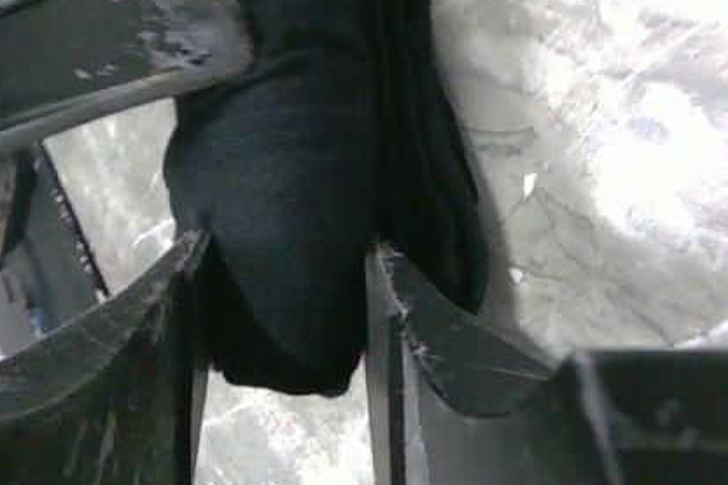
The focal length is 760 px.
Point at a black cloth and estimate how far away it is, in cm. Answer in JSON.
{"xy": [317, 163], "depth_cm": 13.7}
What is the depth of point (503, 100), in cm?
14.6
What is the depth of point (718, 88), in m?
0.11
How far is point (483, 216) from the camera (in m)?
0.15
